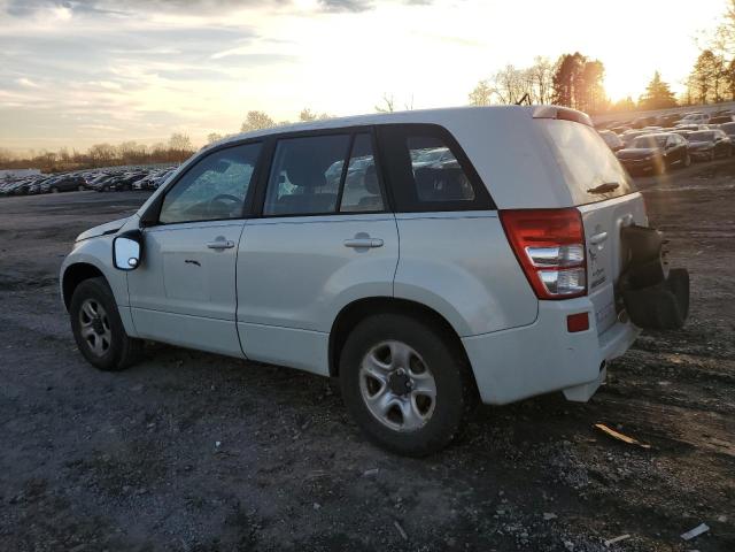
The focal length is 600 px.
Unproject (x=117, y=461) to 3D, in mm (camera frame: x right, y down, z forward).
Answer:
(-1450, 1077, 3473)

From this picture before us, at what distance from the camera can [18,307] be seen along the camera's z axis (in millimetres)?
7484

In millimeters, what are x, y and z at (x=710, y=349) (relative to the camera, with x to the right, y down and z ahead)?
(2657, 565, 4637)

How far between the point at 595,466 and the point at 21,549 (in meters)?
2.79

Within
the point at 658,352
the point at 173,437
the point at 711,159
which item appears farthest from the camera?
the point at 711,159

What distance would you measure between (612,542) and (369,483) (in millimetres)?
1179

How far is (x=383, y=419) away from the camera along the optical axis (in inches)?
132

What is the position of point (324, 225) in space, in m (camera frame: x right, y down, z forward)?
(-0.24, -0.28, 3.38)

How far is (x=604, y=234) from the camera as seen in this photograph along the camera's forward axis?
307 centimetres

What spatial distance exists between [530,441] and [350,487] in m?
1.07

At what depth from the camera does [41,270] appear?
34.0 ft

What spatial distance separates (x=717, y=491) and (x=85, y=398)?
406cm

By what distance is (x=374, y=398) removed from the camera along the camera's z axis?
3348 mm

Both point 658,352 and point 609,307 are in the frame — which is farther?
point 658,352

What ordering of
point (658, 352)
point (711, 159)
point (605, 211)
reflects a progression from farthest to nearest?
point (711, 159), point (658, 352), point (605, 211)

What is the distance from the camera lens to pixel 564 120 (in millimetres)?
3281

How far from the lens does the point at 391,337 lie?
3154 millimetres

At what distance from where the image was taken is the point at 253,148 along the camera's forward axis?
391cm

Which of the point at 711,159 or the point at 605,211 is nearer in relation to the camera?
the point at 605,211

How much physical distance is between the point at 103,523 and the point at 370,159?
230 centimetres

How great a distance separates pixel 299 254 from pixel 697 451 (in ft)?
7.90

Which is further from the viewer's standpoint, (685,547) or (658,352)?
(658,352)

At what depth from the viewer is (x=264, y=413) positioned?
4.01 meters
